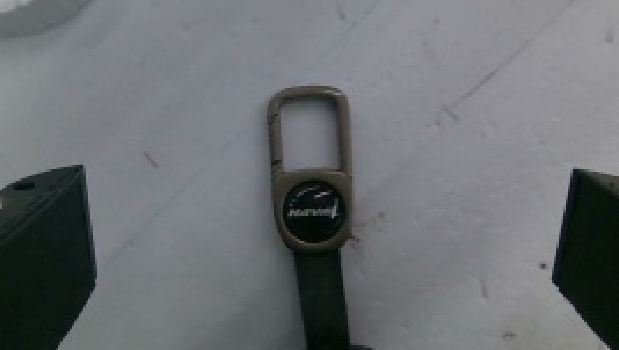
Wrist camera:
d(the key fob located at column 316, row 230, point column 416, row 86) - 4.7cm
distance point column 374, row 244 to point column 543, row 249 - 4.5cm
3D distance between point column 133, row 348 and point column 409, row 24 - 11.7cm
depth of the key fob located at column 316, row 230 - 12.8cm
